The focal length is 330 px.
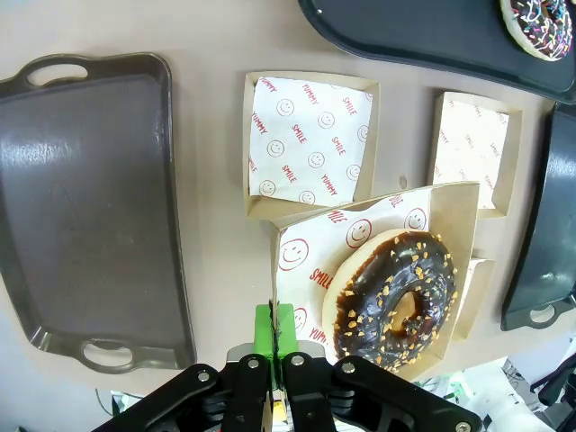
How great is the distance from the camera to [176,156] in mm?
331

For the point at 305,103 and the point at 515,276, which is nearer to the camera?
the point at 305,103

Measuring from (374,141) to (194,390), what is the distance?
308 mm

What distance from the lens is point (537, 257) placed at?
0.41 m

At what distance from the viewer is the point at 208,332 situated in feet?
1.35

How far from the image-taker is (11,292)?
1.149 ft

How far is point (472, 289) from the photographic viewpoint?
0.44m

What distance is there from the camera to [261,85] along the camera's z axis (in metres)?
0.31

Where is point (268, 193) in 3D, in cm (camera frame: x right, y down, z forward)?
(-1.5, -3.2, 35.4)

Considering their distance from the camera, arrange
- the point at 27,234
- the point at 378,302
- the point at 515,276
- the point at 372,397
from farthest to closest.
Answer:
the point at 515,276, the point at 27,234, the point at 378,302, the point at 372,397

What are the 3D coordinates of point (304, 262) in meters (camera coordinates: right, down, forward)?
(0.011, 0.019, 0.153)

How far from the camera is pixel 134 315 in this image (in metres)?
0.39

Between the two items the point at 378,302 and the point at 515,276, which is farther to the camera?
the point at 515,276

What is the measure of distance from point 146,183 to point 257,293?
0.618 ft

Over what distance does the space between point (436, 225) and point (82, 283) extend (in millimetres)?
407

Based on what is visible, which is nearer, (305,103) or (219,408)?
(219,408)

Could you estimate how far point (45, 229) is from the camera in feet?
1.10

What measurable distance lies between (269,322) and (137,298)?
1.036 ft

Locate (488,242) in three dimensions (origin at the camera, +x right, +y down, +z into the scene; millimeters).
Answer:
(304, 30, 416)

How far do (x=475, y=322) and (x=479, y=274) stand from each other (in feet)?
0.35

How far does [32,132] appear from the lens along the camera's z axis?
0.29 m

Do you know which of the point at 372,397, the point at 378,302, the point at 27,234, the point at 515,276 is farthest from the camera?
the point at 515,276

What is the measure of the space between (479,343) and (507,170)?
0.33 meters
